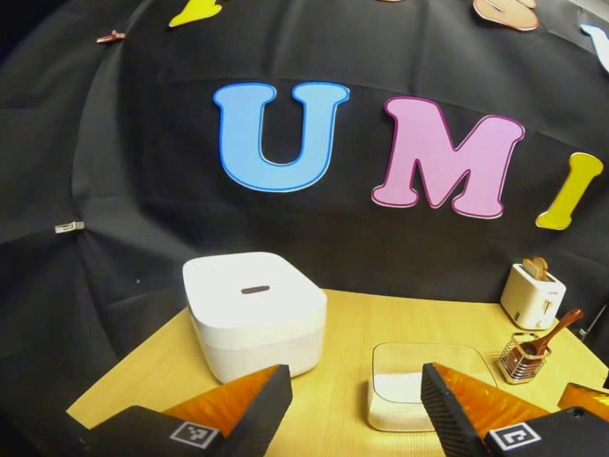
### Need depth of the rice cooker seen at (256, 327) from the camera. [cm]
About 38.9 cm.

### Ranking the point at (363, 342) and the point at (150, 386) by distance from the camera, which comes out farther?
That's the point at (363, 342).

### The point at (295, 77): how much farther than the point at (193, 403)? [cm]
My estimate is 49.1 cm.

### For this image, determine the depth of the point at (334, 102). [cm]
I'd estimate 59.5 cm.

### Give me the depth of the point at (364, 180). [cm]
65.9 cm from the camera.

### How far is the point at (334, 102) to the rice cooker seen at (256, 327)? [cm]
Looks like 55.2 cm.

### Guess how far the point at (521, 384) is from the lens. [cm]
Roughly 38.2 cm from the viewpoint.

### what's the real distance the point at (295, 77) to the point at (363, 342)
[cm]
Approximately 73.1 cm.

